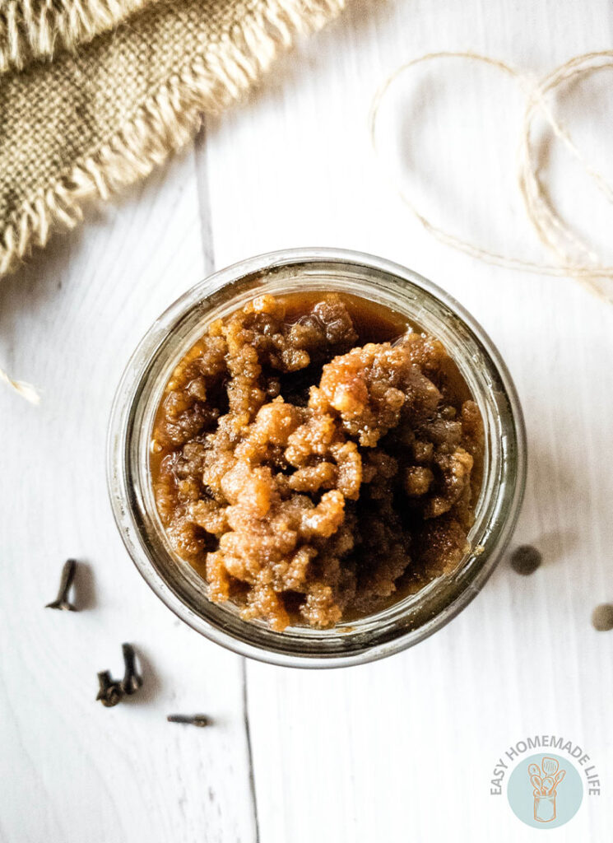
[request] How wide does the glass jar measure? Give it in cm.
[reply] 7.8 cm
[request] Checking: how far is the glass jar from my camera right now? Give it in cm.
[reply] 21.3 cm
